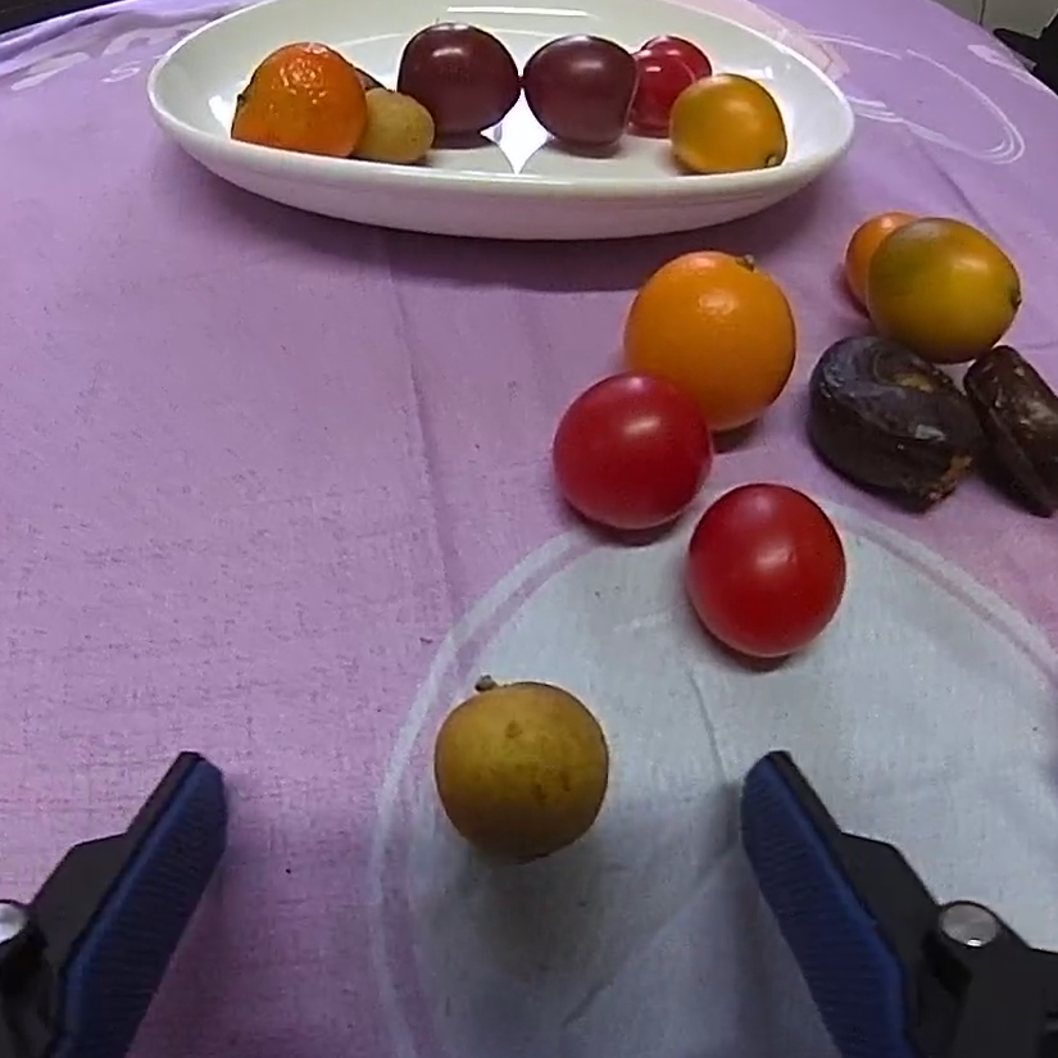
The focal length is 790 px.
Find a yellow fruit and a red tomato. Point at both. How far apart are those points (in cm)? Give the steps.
Yellow fruit: at (944, 286), depth ≈ 15.4 cm
Red tomato: at (766, 564), depth ≈ 12.4 cm
Difference in the image plane ≈ 8.9 cm
Depth difference = 15.4 - 12.4 = 3.0 cm
Straight-line distance = √(difference in the image plane² + depth difference²) = √(8.9² + 3.0²) = 9.4 cm
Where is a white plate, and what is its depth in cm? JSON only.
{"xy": [517, 182], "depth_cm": 16.8}
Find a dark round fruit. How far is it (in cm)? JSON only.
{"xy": [581, 78], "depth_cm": 21.4}
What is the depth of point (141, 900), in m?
0.082
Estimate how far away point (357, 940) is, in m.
0.109
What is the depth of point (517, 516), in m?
0.156
